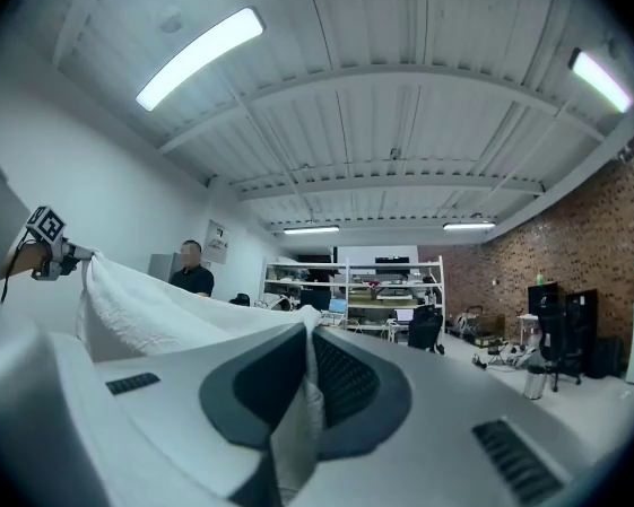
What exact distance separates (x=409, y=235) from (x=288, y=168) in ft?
10.007

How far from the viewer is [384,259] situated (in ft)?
14.939

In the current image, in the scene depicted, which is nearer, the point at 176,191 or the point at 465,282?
the point at 176,191

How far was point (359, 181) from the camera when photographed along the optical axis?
7.198 feet

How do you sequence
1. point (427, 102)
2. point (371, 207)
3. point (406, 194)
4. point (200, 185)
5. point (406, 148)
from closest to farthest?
1. point (427, 102)
2. point (406, 148)
3. point (200, 185)
4. point (406, 194)
5. point (371, 207)

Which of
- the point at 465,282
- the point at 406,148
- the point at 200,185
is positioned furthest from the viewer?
the point at 465,282

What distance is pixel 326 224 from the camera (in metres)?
3.813

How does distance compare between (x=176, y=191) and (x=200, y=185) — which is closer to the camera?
(x=176, y=191)

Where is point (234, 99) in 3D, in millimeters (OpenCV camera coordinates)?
(-736, -1376, 1083)

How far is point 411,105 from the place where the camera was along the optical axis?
108.3cm

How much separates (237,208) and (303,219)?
1.530 meters

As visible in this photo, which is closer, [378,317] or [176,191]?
[176,191]

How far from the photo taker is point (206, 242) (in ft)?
6.734

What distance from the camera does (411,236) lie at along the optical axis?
363.2cm

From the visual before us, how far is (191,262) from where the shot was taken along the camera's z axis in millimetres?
1235

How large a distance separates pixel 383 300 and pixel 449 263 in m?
3.435

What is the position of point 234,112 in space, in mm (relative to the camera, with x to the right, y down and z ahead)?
(-696, -1194, 1073)

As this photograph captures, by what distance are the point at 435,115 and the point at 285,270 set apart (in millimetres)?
4092

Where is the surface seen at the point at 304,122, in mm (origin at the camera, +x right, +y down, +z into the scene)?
(-115, -1293, 1400)

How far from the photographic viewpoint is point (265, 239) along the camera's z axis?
390.5 cm

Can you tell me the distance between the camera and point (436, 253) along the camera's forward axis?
15.595 feet

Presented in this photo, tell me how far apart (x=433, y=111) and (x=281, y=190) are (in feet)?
7.131

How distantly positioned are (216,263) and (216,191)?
42.24 inches
